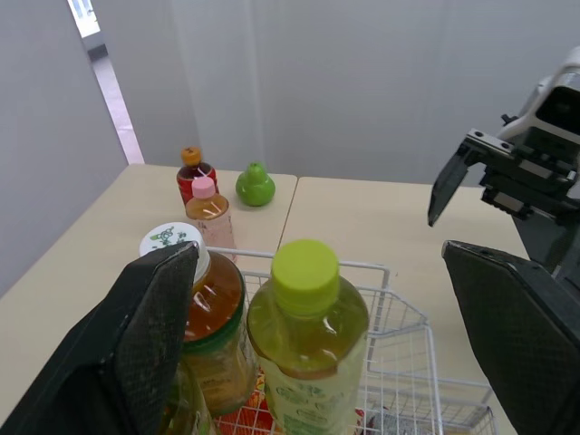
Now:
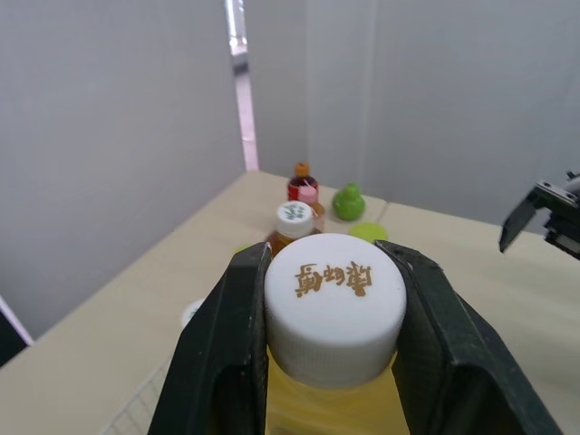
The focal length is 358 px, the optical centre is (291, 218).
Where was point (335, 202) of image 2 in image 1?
[240, 188]
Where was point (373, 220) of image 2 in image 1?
[286, 201]
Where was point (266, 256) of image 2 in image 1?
on the gripper
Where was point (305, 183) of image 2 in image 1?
[200, 172]
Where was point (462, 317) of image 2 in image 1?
on the gripper
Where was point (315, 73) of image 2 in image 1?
[189, 38]
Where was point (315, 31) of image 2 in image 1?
out of view
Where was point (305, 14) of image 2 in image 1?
out of view
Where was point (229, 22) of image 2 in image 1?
out of view
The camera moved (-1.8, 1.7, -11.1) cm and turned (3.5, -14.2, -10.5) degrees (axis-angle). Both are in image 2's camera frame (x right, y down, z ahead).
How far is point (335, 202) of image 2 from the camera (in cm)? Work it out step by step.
Same point in image 1: (240, 188)
Lens distortion: small
Without the rotation = (240, 188) rotated by (-3.5, 14.2, 10.5) degrees = (333, 209)
Shift in y = 209 - 202 = 7 px, too small to triangulate
Depth: about 73.9 cm
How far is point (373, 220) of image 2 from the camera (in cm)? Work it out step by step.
Same point in image 1: (286, 201)
Lens distortion: small
Without the rotation = (286, 201) rotated by (-3.5, 14.2, 10.5) degrees = (377, 230)
Shift in y = 230 - 220 = 10 px
Pixels from centre = 230 - 218 = 12 px
Depth = (focal length * move down - pixels from centre * move ahead) / shift = (358 * 1.7 - 12 * (-11.1)) / 10 = (608.6 - (-133.2)) / 10 = 741.8 / 10 = 74.2 cm
